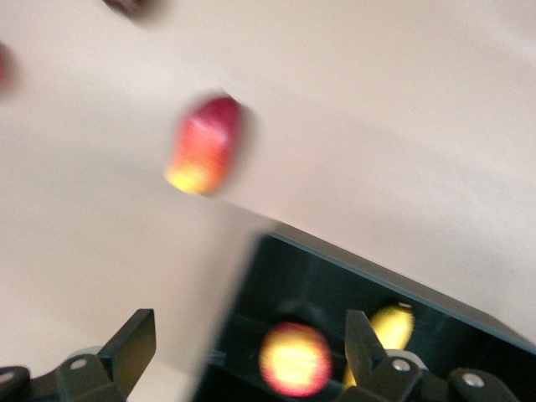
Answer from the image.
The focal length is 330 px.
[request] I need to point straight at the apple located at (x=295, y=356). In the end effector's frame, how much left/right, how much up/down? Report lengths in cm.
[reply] right by 3.7 centimeters, down by 12.1 centimeters
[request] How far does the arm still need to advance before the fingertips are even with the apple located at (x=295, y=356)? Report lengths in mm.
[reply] 182 millimeters
